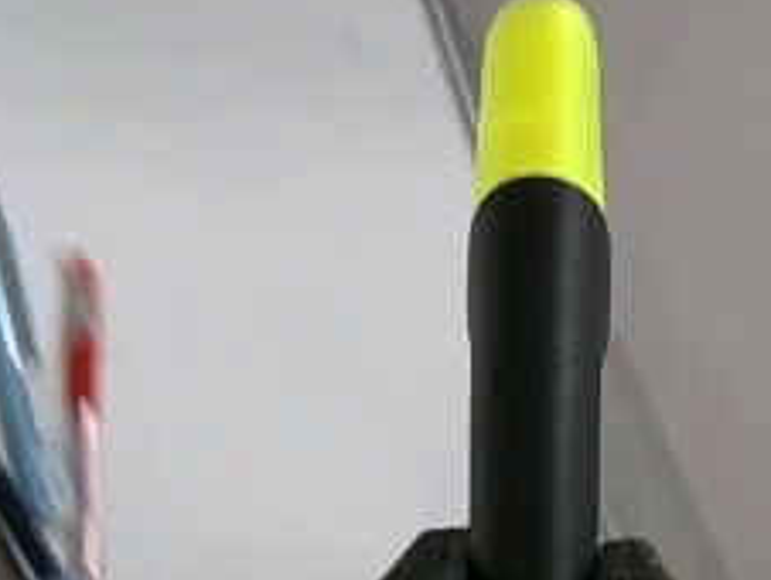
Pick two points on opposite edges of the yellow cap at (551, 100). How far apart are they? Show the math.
Actual size ~ 1.4 cm
Endpoints: (482, 100), (598, 100)
Size in the image = 598 - 482 = 116 px
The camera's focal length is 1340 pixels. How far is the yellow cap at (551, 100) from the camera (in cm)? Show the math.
Depth = focal length * actual size / size in the image = 1340 * 1.4 / 116 = 16.2 cm
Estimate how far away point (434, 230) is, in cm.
81.0
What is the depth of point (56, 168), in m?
0.557
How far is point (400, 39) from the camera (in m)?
0.842
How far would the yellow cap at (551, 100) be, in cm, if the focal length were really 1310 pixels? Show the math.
Depth = focal length * actual size / size in the image = 1310 * 1.4 / 116 = 15.8 cm
